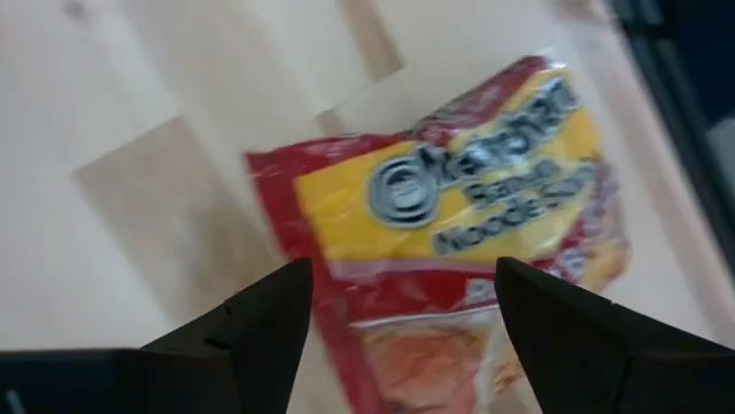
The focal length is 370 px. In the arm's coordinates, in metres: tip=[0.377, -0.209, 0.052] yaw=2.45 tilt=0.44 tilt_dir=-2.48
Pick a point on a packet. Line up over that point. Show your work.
Packet: pixel (461, 248)
Spot straight below the gripper: (405, 274)
Gap right in the image ~ 0.016 m
Gap up in the image ~ 0.008 m
Image right, in the arm's axes = (cos(yaw), sin(yaw)) = (cos(2.45), sin(2.45)) = (-0.770, 0.638)
Image up, in the arm's axes = (-sin(yaw), cos(yaw)) = (-0.638, -0.770)
Move = gap right * image right + gap up * image up = 0.016 * (-0.770, 0.638) + 0.008 * (-0.638, -0.770) = (-0.017, 0.004) m
Target = tip + move = (0.377, -0.209) + (-0.017, 0.004) = (0.360, -0.205) m
Distance to move = sqrt((-0.017)**2 + 0.004**2) = 0.017 m
Lined up to begin with (within 0.02 m)? 0.017 < 0.02, so yes
